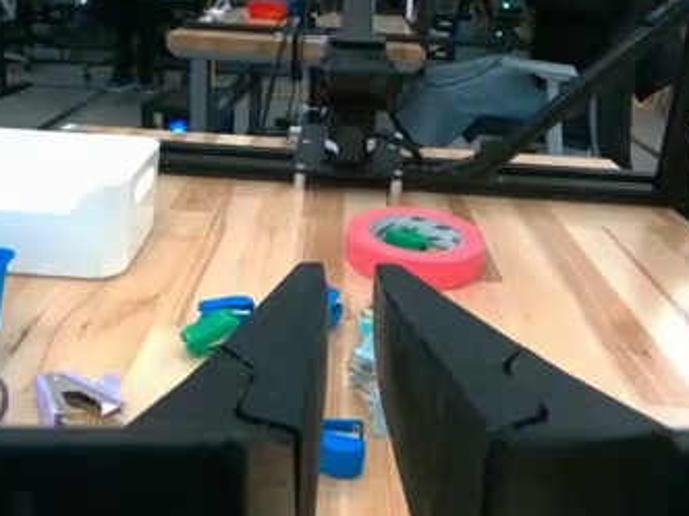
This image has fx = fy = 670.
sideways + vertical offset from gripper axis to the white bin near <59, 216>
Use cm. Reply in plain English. Go 18.4cm to the left and 14.5cm down.
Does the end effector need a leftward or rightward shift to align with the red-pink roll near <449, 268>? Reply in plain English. Right, as far as I can tell.
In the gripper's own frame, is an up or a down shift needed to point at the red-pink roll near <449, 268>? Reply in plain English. Shift down.
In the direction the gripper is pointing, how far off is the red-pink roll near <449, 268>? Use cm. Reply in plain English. Approximately 37.8cm.
